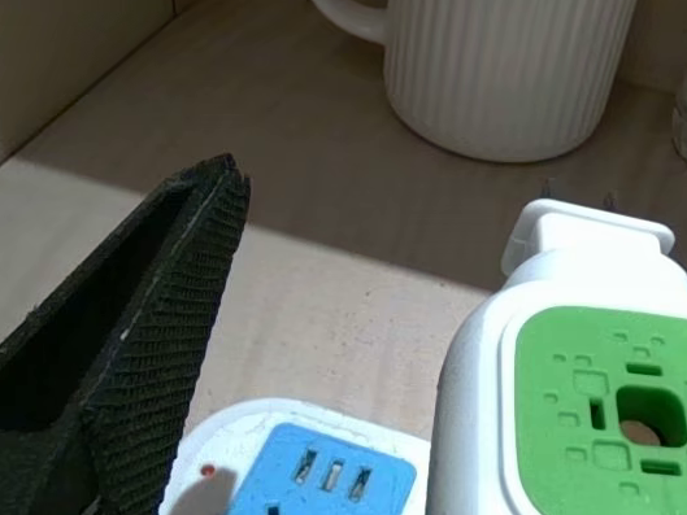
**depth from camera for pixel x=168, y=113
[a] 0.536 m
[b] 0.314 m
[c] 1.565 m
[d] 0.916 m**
b

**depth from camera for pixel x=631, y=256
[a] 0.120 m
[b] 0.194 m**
a

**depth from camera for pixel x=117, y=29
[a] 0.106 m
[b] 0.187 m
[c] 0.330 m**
c

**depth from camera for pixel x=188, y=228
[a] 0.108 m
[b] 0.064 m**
a

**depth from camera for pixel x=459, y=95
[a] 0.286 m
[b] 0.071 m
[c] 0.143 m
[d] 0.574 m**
a

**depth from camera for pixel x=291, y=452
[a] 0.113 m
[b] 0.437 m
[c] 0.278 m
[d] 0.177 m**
d

